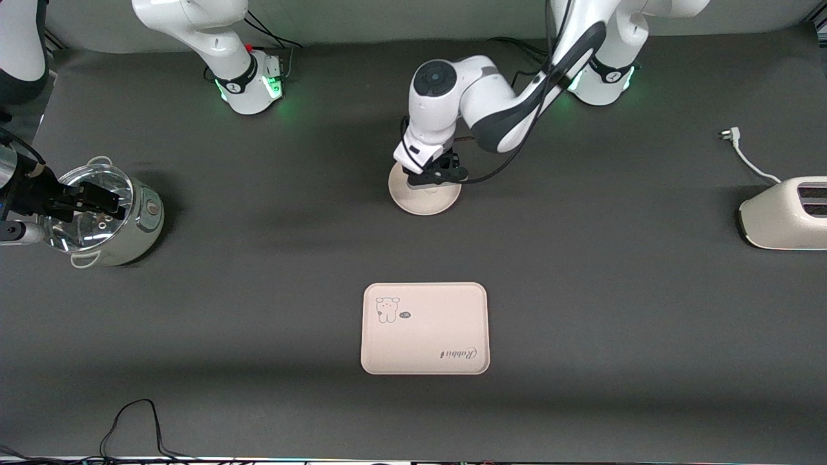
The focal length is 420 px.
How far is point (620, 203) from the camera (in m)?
1.118
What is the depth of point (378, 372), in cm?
99.1
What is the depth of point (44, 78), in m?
0.484
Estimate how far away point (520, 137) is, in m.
0.711
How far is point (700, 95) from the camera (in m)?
1.224
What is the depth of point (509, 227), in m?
1.106
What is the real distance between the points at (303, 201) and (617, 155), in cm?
87.7
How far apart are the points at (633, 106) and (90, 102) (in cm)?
164.8
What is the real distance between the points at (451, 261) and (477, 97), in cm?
48.5
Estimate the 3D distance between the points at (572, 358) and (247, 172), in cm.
98.8
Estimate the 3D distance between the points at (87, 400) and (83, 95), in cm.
93.3
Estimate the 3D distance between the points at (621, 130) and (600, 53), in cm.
22.7
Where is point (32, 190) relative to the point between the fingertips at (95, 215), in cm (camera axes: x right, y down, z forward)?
2.2, -2.7, -14.1
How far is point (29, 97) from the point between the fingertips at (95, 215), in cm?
27.1
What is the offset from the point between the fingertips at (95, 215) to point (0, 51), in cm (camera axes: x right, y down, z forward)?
10.6, -15.7, -26.9
